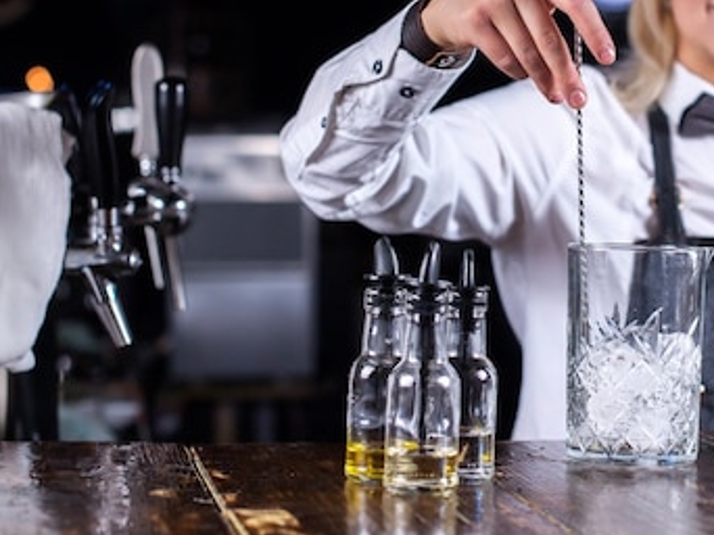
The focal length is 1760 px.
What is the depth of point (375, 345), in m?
1.52
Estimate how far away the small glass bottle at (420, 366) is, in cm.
149.1
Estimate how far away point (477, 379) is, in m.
1.56
